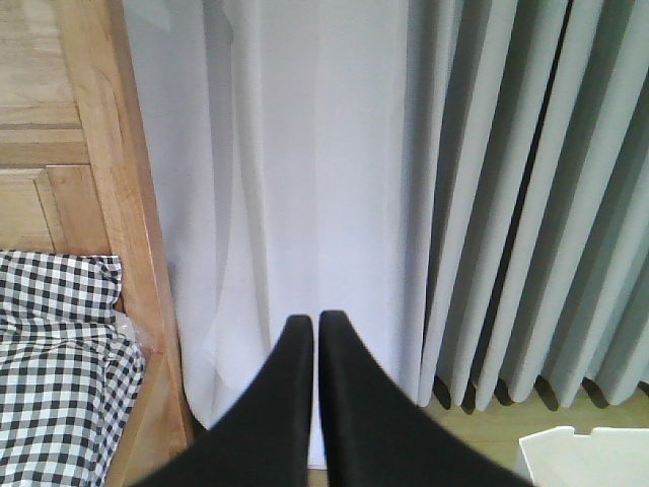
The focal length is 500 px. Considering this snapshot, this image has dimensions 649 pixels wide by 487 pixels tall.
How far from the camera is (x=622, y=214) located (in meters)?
1.01

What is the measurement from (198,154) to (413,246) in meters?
0.46

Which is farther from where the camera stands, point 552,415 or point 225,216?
point 552,415

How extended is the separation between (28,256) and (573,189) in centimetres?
96.3

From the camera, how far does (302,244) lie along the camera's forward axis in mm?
866

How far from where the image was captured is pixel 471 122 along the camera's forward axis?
88.5cm

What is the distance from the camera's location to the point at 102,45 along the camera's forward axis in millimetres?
631

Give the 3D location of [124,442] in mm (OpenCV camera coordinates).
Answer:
(-264, 304, 697)

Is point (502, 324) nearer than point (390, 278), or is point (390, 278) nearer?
point (390, 278)

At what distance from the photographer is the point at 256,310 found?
90.7 centimetres

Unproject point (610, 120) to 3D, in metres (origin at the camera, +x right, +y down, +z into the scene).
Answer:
(0.524, -0.182, 0.898)

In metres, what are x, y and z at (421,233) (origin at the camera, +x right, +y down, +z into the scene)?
(0.209, 0.022, 0.990)

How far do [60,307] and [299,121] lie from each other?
17.95 inches

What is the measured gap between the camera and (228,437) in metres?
0.07

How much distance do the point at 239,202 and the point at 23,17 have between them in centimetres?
39.2

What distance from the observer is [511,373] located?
1.25 meters

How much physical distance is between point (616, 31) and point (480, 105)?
0.813 feet

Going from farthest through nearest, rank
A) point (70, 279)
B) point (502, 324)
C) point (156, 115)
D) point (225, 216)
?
1. point (502, 324)
2. point (225, 216)
3. point (156, 115)
4. point (70, 279)

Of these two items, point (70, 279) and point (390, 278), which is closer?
point (70, 279)

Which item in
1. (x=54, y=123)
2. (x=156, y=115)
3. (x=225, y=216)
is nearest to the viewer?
(x=54, y=123)

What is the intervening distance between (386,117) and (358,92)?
59 millimetres

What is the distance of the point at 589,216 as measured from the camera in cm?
100.3

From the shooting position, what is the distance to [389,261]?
0.89 metres
